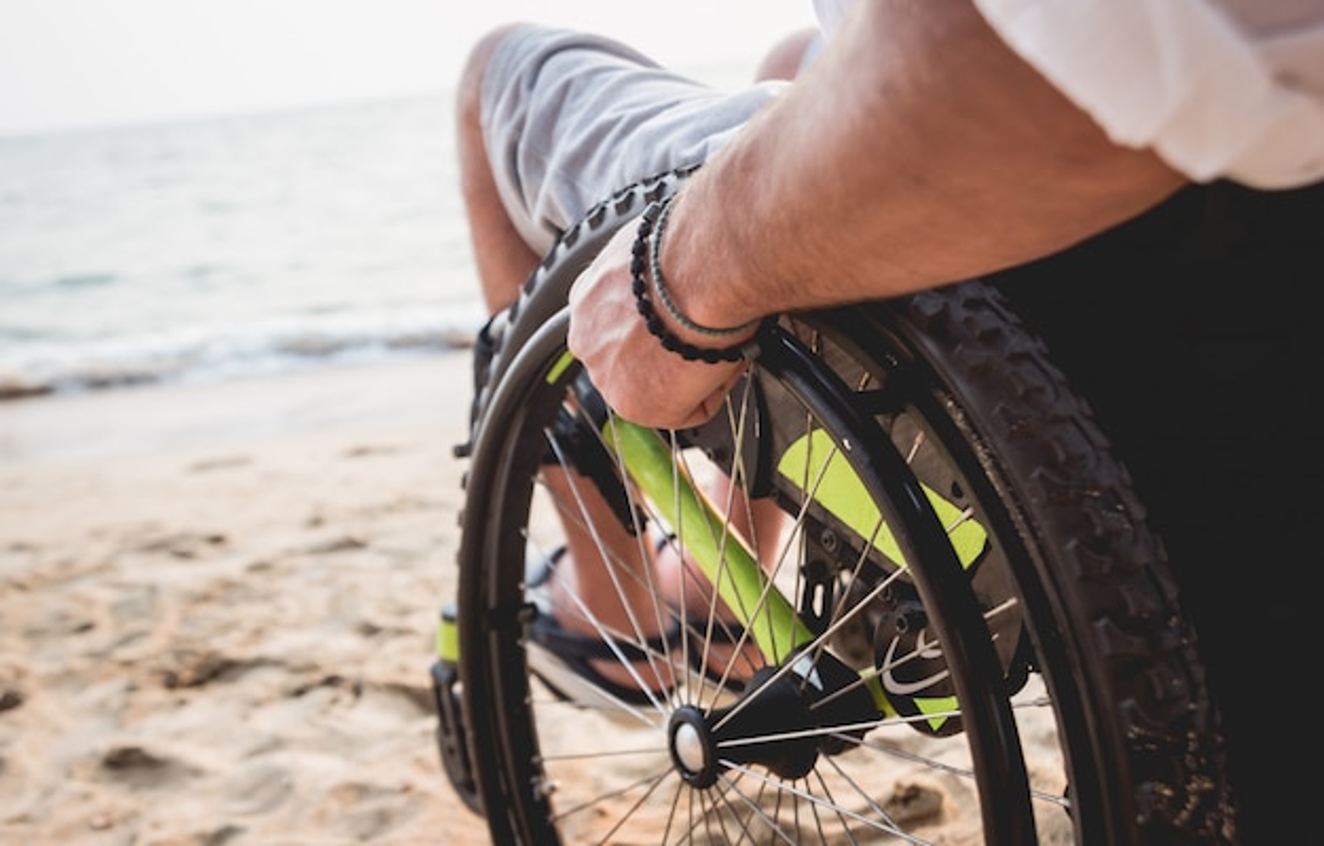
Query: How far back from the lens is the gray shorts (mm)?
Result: 1305 millimeters
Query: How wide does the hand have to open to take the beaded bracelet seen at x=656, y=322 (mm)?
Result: 62 millimeters
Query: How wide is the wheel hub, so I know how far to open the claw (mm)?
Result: 69 millimeters
